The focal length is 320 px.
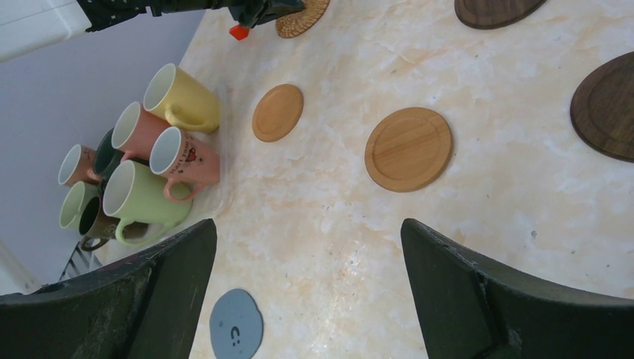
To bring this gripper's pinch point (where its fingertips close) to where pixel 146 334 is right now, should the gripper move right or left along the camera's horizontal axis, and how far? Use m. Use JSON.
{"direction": "left", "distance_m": 0.042}

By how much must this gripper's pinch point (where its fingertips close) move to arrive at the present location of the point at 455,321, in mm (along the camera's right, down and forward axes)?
(44, 21, -55)

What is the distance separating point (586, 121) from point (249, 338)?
37.9 cm

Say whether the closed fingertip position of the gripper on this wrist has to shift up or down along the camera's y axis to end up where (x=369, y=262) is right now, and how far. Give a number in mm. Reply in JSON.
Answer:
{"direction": "down", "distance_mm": 57}

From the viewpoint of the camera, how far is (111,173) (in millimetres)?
536

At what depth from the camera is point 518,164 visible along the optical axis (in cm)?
26.5

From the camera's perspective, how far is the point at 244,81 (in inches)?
21.42

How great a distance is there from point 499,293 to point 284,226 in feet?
1.074

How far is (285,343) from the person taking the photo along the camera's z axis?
335 mm

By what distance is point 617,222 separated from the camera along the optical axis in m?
0.219

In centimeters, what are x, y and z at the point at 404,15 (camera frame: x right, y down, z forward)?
(10.6, -20.2, 39.0)

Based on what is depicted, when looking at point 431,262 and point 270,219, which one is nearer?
point 431,262

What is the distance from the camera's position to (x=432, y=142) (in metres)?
0.310

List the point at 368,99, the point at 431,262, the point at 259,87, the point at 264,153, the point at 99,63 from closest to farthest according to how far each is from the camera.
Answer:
the point at 431,262, the point at 368,99, the point at 264,153, the point at 259,87, the point at 99,63

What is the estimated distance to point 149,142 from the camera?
0.501 m

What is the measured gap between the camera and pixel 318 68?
44.7 cm

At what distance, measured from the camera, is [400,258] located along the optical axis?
11.66 inches

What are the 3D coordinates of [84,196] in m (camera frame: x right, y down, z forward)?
(-0.403, 0.025, 0.553)

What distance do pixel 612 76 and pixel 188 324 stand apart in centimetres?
32.9

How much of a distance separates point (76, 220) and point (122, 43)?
385 millimetres

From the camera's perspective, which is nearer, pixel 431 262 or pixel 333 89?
pixel 431 262

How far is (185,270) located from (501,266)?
0.101 meters

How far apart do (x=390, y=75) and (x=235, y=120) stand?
0.265 metres

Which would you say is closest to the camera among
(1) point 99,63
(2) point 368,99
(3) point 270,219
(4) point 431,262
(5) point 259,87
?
(4) point 431,262

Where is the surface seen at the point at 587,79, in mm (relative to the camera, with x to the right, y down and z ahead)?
(215, -81, 254)

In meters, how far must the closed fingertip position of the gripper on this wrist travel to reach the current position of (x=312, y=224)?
0.218
